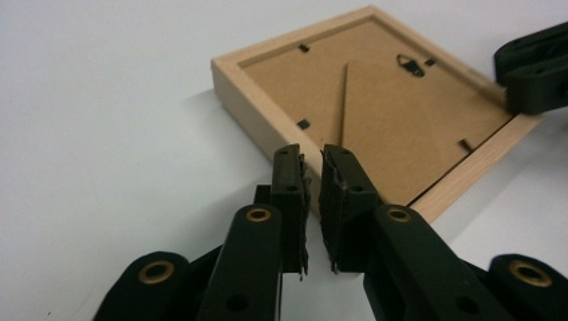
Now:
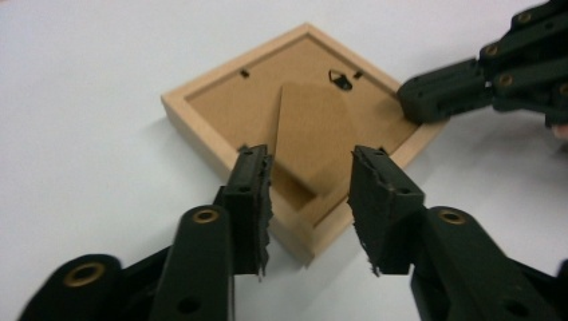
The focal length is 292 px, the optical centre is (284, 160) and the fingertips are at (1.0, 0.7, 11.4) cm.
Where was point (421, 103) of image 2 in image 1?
[536, 82]
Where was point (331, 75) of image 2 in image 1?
[400, 60]
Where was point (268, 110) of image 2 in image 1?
[331, 88]
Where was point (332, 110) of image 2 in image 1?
[403, 96]
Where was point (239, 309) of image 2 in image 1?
[284, 308]
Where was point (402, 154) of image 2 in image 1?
[490, 149]
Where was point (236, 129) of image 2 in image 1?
[295, 102]
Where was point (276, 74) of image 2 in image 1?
[339, 52]
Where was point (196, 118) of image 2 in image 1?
[250, 85]
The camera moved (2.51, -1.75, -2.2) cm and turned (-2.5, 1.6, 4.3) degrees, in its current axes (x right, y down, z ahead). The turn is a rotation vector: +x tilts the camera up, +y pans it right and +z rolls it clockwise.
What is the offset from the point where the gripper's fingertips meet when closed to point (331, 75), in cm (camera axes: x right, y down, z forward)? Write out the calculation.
Match in image 1: (400, 60)
Lens distortion: small
Corrected for the turn = (400, 60) rotated by (2.5, -1.6, -4.3) degrees = (384, 38)
Disparity in x = 384 - 331 = 53 px
Pixels from centre = 384 - 284 = 100 px
Depth = (focal length · move right - pixels from centre · move ahead) / disparity = (292 · 2.51 - 100 · (-2.2)) / 53 = (732.92 - (-220)) / 53 = 952.92 / 53 = 18.0 cm
Right of the camera = (x - centre x) · depth / focal length = (331 - 284) · 18.0 / 292 = 2.9 cm
Down from the camera = (y - centre y) · depth / focal length = (75 - 160) · 18.0 / 292 = -5.2 cm
From the fingertips = (right, down, depth) - fingertips = (2.9, -5.2, 18.0) - (1.0, 0.7, 11.4) = (1.9, -5.9, 6.6) cm
Between the fingers? no
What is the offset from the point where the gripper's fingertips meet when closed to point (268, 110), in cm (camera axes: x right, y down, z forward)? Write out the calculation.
Match in image 1: (331, 88)
Lens distortion: small
Corrected for the turn = (331, 88) rotated by (2.5, -1.6, -4.3) degrees = (317, 72)
Disparity in x = 317 - 268 = 49 px
Pixels from centre = 317 - 284 = 33 px
Depth = (focal length · move right - pixels from centre · move ahead) / disparity = (292 · 2.51 - 33 · (-2.2)) / 49 = (732.92 - (-72.6)) / 49 = 805.52 / 49 = 16.4 cm
Right of the camera = (x - centre x) · depth / focal length = (268 - 284) · 16.4 / 292 = -0.9 cm
Down from the camera = (y - centre y) · depth / focal length = (110 - 160) · 16.4 / 292 = -2.8 cm
From the fingertips = (right, down, depth) - fingertips = (-0.9, -2.8, 16.4) - (1.0, 0.7, 11.4) = (-1.9, -3.5, 5.0) cm
Between the fingers? no
